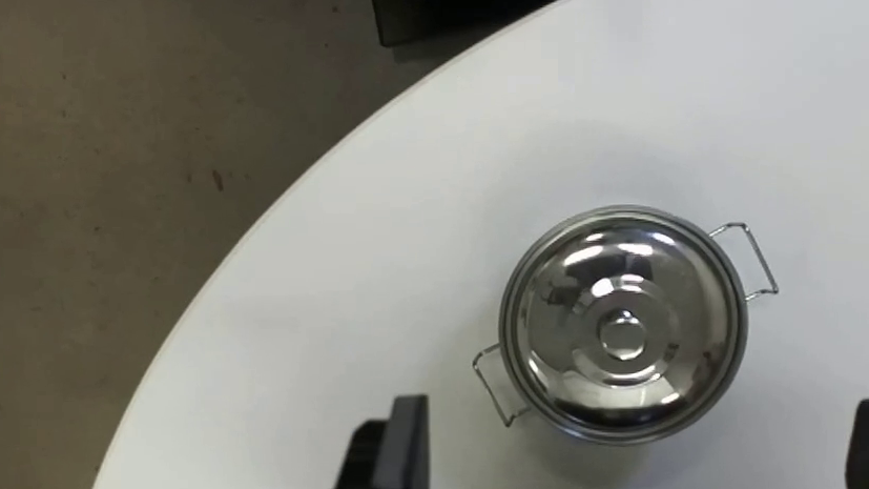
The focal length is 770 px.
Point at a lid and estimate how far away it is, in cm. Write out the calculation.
Location: (623, 311)
Opposite edges: (500, 324), (745, 324)
Apparent span = 745 - 500 = 245 px
Actual span ~ 9.5 cm
Depth = focal length * actual span / apparent span = 770 * 9.5 / 245 = 29.9 cm
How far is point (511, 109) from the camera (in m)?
0.346
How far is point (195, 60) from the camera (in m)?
1.130
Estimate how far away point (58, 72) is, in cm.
115.1
